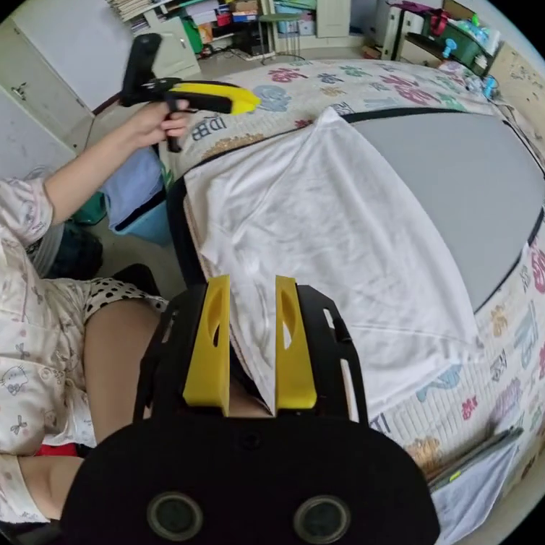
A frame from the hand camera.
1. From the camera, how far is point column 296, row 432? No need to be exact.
4 centimetres
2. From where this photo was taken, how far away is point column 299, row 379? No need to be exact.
7 centimetres
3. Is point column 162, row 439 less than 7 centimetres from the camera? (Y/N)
Y
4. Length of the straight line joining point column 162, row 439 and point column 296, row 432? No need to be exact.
4 centimetres
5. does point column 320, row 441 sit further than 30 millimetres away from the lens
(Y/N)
Y
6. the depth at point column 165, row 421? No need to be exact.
4 centimetres
